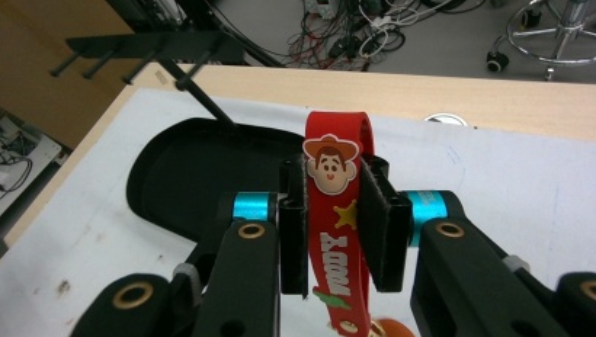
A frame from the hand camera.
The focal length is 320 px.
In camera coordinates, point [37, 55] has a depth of 58.4 inches.
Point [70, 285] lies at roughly 16.3 inches from the camera.
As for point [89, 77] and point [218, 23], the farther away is point [218, 23].
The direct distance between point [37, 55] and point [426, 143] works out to 73.3 inches.
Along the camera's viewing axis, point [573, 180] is 10.3 inches out.
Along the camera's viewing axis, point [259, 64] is 63.8 inches out.
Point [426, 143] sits 12.9 inches from the camera.
